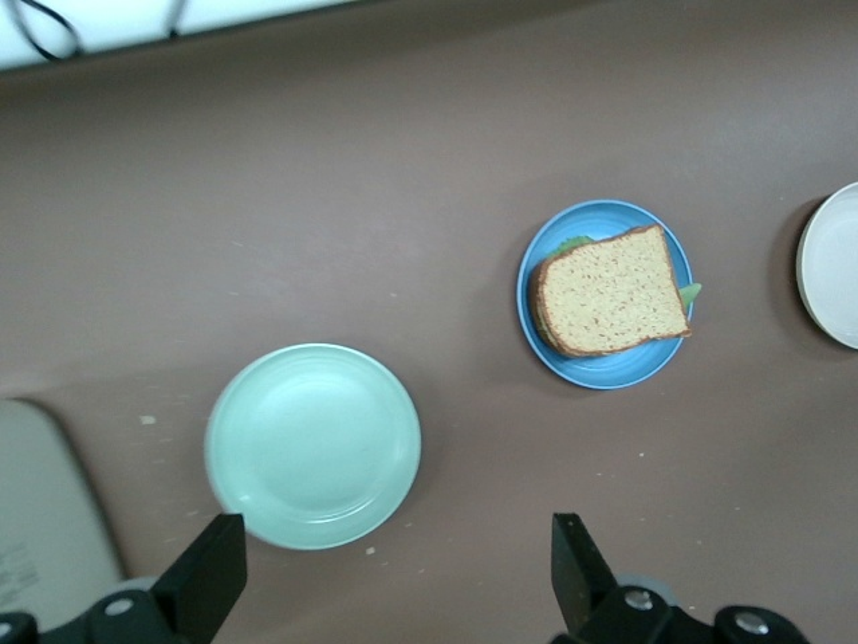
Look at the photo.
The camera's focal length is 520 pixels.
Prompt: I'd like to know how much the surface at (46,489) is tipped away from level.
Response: 89°

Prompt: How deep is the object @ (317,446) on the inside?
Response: 1.7 cm

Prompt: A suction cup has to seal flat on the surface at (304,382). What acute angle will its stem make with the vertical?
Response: 9°

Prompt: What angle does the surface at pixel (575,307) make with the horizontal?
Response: 7°

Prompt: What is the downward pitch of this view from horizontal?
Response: 81°

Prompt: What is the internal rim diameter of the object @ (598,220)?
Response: 19.2 cm

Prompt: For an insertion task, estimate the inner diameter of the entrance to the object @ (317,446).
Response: 18.8 cm

